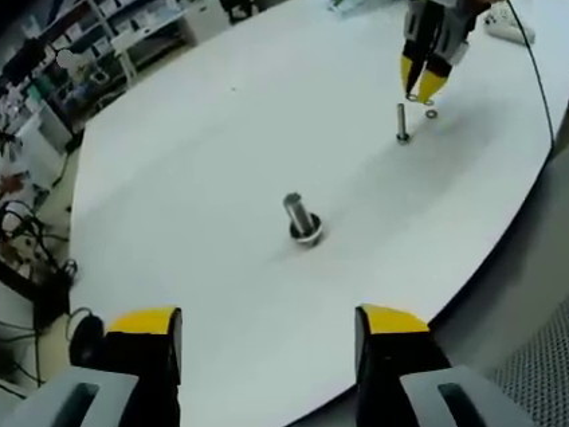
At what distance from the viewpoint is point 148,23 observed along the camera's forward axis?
2.68 metres

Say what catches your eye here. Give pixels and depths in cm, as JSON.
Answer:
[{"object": "larger bolt", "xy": [301, 220], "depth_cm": 29.8}, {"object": "thin threaded stud", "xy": [401, 121], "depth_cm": 33.8}]

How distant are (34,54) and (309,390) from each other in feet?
16.93

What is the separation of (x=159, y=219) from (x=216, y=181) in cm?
11.4

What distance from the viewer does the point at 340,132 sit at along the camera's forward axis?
0.42m

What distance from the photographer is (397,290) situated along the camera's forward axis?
0.26m

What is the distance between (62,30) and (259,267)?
6.28 metres

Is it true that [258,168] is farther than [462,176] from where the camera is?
Yes

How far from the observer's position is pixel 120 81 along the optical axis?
3.66 m

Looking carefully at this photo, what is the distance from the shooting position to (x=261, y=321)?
28.7 cm

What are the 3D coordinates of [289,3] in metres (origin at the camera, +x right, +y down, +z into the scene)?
(0.040, -0.947, 1.037)

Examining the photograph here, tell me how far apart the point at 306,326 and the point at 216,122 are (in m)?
0.44

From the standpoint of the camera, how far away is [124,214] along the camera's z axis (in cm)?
47.2

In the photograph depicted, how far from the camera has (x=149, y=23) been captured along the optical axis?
8.785 ft

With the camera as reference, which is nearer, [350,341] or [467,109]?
[350,341]

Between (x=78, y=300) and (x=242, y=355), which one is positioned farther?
(x=78, y=300)

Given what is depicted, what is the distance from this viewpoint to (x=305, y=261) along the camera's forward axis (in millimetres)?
314

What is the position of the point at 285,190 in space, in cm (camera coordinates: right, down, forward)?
(0.1, -3.2, 38.4)
